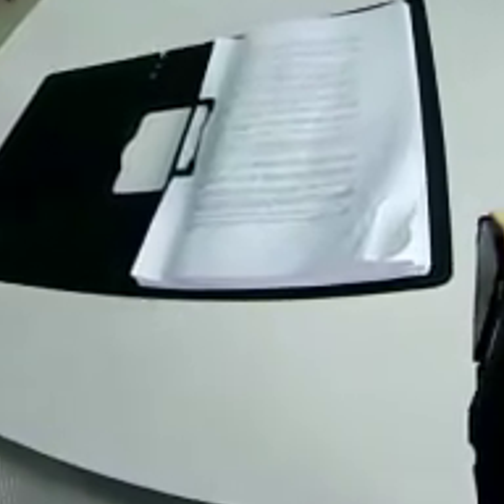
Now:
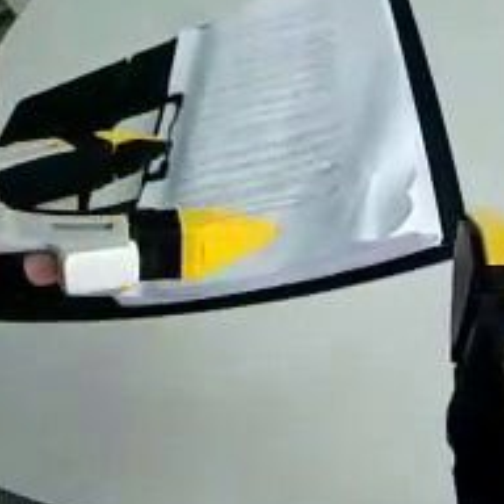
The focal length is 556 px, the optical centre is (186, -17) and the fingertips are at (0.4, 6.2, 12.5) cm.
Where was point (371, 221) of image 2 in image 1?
[374, 244]
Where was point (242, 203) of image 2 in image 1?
[262, 210]
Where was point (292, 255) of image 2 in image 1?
[302, 263]
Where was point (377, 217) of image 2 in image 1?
[380, 242]
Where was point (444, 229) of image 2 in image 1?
[434, 259]
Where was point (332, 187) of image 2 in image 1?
[344, 209]
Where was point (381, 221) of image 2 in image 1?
[383, 246]
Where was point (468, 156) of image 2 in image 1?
[463, 200]
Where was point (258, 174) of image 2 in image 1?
[279, 187]
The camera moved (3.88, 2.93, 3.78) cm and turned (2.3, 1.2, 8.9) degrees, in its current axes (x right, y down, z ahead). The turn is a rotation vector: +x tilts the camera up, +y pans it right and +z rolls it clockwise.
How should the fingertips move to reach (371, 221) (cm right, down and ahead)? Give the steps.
In image 1: (374, 244)
Lens distortion: too large to triangulate
Depth by eye ≈ 27.0 cm
Right of the camera ≈ 10.0 cm
Down from the camera ≈ 13.0 cm
From the fingertips = (right, down, depth) - fingertips = (10.0, 13.0, 27.0) - (0.4, 6.2, 12.5) = (9.6, 6.8, 14.5) cm
Would the fingertips close on that exact spot? no
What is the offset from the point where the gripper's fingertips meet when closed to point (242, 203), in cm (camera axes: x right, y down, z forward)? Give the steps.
In image 1: (262, 210)
Lens distortion: too large to triangulate
Depth by eye ≈ 34.0 cm
Right of the camera ≈ 3.7 cm
Down from the camera ≈ 14.3 cm
From the fingertips = (right, down, depth) - fingertips = (3.7, 14.3, 34.0) - (0.4, 6.2, 12.5) = (3.3, 8.1, 21.5) cm
Would the fingertips close on that exact spot? no
